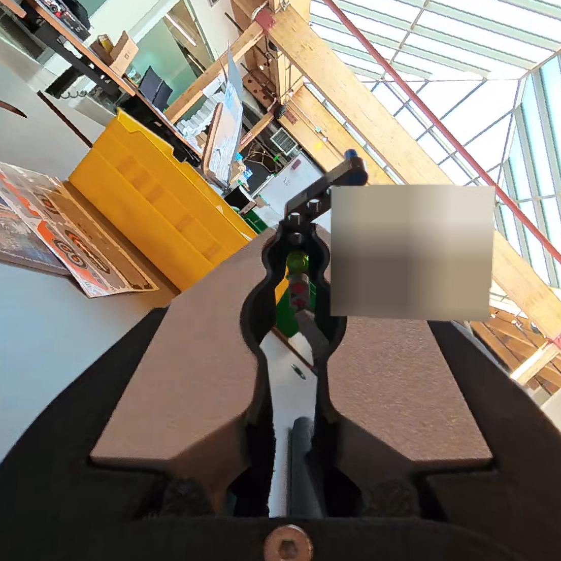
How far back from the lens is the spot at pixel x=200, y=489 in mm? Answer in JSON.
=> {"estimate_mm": 62}
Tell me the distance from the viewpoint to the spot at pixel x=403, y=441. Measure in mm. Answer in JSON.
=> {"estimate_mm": 67}
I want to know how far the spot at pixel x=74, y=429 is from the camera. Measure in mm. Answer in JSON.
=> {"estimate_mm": 72}
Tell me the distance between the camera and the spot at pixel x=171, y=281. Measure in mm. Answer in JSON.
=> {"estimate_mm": 494}
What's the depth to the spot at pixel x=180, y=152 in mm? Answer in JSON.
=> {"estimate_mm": 4488}
